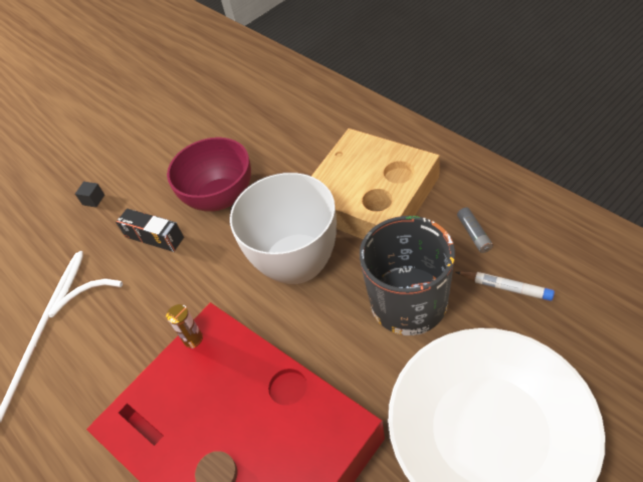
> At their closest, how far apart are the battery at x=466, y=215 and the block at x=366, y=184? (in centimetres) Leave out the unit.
4.0
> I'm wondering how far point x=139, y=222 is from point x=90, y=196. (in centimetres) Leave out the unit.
9.1
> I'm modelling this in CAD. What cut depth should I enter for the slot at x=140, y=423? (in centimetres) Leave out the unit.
1.8
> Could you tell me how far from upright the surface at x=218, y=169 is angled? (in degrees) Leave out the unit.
42
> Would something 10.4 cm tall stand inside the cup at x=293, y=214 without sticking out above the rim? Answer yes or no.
no
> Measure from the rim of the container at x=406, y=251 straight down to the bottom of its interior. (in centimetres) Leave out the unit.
7.0
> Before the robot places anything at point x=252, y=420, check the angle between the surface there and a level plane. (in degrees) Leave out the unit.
0
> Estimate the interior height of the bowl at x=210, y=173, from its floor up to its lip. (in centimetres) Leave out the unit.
4.3
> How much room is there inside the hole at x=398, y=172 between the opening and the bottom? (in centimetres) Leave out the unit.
1.1
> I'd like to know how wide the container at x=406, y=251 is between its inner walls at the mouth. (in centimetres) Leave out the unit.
7.2
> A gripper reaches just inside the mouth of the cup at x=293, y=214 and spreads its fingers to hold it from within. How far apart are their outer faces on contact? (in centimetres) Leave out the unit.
9.5
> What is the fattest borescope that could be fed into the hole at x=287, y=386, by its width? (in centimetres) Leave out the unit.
3.1
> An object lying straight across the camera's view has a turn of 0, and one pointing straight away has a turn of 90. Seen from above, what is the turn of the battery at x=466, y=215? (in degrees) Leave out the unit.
72
